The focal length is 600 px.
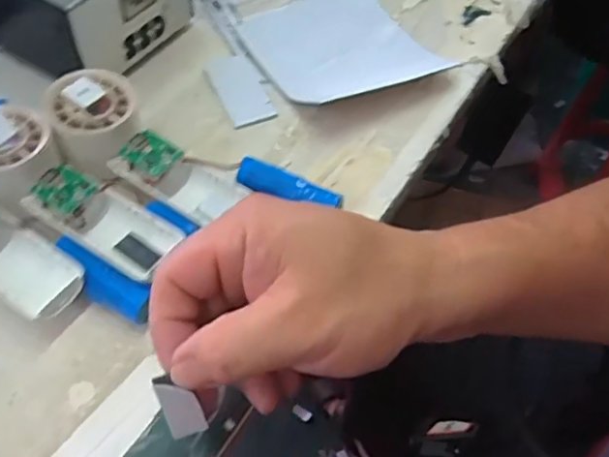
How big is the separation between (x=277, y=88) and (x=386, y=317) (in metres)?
0.287

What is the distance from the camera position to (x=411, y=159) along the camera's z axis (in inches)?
17.14

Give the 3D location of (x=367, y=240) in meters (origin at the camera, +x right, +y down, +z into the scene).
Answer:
(0.025, 0.005, 0.237)

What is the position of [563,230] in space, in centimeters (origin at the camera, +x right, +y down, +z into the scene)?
(11.5, 0.1, 26.8)

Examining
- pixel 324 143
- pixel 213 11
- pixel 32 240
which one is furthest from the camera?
pixel 213 11

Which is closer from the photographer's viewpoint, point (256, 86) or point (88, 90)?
point (88, 90)

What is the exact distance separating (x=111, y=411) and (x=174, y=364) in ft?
0.334

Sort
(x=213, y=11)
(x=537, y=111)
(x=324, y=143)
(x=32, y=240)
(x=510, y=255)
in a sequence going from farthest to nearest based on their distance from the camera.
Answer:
(x=537, y=111)
(x=213, y=11)
(x=324, y=143)
(x=32, y=240)
(x=510, y=255)

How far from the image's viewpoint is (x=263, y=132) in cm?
44.8

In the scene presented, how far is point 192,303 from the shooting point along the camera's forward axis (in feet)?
0.818

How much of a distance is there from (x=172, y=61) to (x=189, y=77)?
0.024m

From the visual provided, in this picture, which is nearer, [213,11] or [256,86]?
[256,86]

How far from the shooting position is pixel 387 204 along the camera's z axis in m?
0.408

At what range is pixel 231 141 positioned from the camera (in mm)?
446

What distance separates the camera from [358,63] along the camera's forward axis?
0.479 m

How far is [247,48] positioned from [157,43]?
0.239 ft

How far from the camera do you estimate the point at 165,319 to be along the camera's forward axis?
0.248 m

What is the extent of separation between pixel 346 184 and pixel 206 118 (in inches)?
4.88

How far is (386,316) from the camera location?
230 mm

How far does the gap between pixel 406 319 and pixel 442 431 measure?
0.307 m

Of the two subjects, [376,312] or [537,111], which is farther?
[537,111]

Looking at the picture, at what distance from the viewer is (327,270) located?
226 millimetres

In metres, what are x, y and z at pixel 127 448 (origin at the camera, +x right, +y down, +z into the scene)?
(-0.091, 0.113, 0.309)
